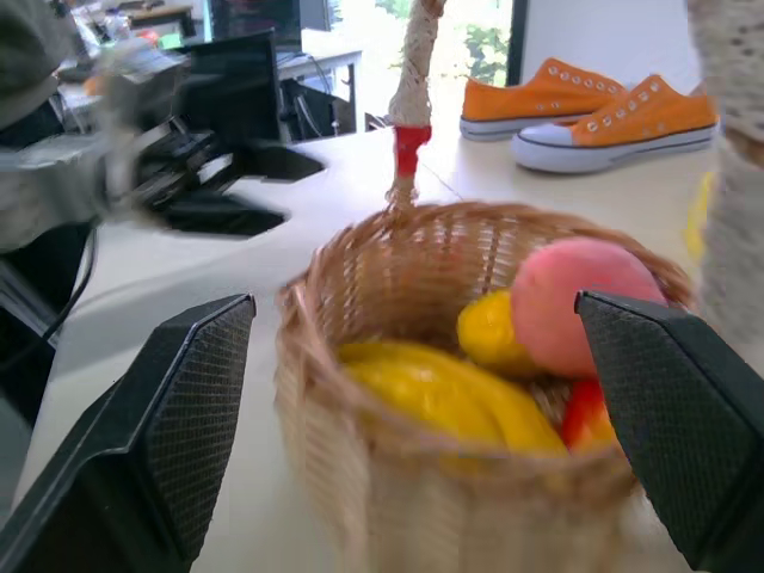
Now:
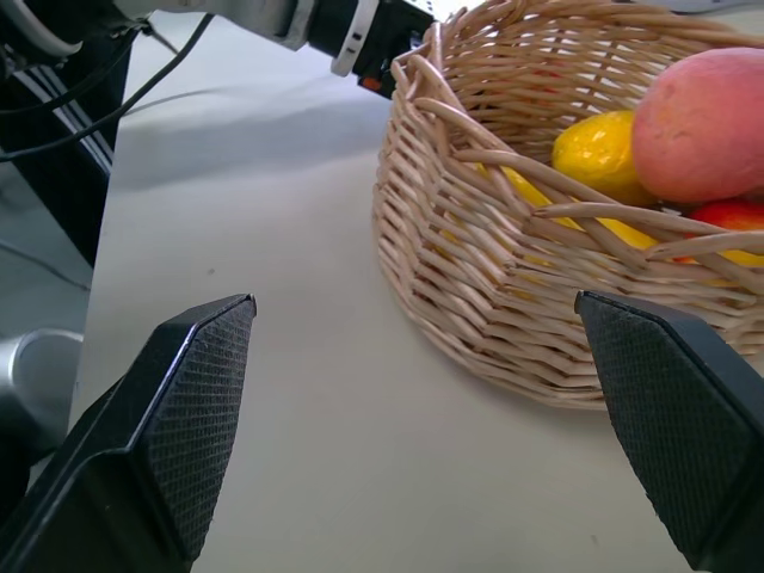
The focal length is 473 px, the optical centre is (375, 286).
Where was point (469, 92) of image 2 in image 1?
[376, 283]
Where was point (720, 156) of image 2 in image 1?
hidden
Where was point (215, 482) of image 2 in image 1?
on the gripper
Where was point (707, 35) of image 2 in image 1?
[564, 226]
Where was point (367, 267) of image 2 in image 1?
[290, 474]
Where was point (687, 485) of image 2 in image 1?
on the gripper
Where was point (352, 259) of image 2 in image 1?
[276, 466]
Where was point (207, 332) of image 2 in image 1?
on the gripper
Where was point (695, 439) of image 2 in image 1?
on the gripper
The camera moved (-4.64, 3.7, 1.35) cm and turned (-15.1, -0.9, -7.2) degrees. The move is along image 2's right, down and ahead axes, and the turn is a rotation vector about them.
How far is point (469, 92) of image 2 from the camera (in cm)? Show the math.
In image 1: (376, 283)
Lens distortion: small
Corrected for the turn = (376, 283) rotated by (15.1, 0.9, 7.2) degrees = (392, 156)
Disparity in x = 392 - 469 = -77 px
Pixels from centre = 392 - 375 = 17 px
Depth = (focal length · move right - pixels from centre · move ahead) / disparity = (473 · (-4.64) - 17 · 1.35) / (-77) = (-2194.72 - 22.95) / (-77) = -2217.67 / (-77) = 28.8 cm
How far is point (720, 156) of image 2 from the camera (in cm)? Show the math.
In image 1: hidden, so can't triangulate
Depth by eye ≈ 19.4 cm
